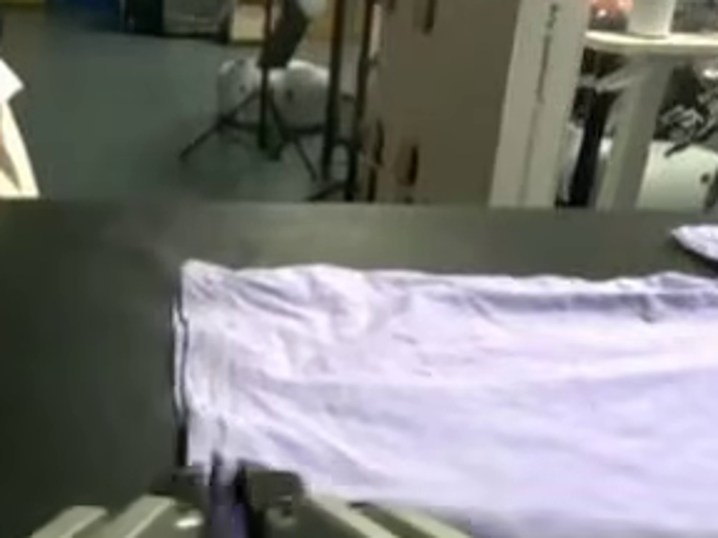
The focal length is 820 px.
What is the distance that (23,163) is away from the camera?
1.096 meters

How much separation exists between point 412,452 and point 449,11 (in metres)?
1.289

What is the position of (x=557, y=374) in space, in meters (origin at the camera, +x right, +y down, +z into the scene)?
(0.088, 0.049, 0.401)

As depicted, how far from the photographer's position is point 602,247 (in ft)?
1.825

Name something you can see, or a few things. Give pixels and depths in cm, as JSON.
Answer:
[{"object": "T-shirt", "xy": [592, 402], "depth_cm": 38.1}]

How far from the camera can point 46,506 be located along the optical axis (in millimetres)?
273

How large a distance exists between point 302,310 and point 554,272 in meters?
0.166

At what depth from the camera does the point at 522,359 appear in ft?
1.346

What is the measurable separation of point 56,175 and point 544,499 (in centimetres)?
295.8

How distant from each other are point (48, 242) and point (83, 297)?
0.251ft

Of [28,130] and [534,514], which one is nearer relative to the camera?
[534,514]

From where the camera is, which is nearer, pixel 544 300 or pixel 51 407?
pixel 51 407

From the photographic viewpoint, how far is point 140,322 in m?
0.400

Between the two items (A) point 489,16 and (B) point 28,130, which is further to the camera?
(B) point 28,130

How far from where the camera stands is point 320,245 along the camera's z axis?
512 millimetres

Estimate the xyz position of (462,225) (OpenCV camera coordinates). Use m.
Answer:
(0.065, -0.029, 0.568)

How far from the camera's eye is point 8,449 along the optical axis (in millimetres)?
298

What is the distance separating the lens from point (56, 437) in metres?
0.309
